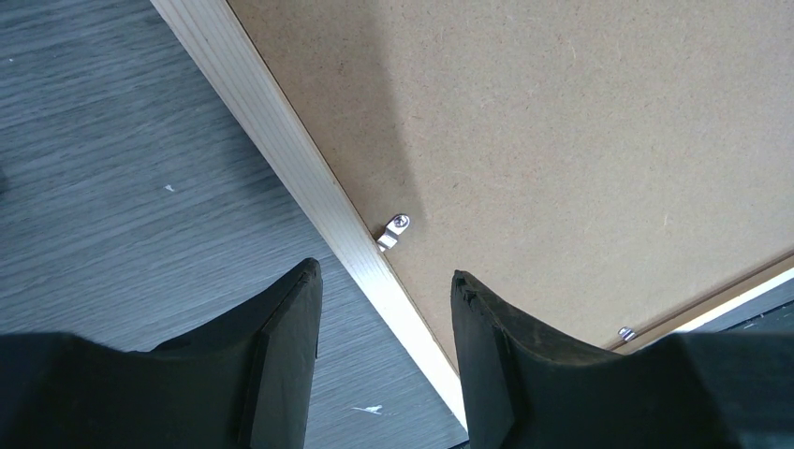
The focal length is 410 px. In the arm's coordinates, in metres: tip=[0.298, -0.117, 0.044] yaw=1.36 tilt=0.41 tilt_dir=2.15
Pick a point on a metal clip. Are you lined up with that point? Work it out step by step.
Metal clip: at (387, 240)
Where the gripper would land: (372, 239)
Offset right in the image ≈ 0.008 m
Offset up in the image ≈ -0.007 m
Image right, in the arm's axes = (cos(yaw), sin(yaw)) = (cos(1.36), sin(1.36)) = (0.209, 0.978)
Image up, in the arm's axes = (-sin(yaw), cos(yaw)) = (-0.978, 0.209)
Move = offset right · image right + offset up · image up = 0.008 · (0.209, 0.978) + (-0.007) · (-0.978, 0.209) = (0.009, 0.006) m
Target = tip + move = (0.298, -0.117) + (0.009, 0.006) = (0.307, -0.111) m
Distance to move = √(0.009² + 0.006²) = 0.011 m
Lined up (within 0.02 m)? 0.011 < 0.02, so yes
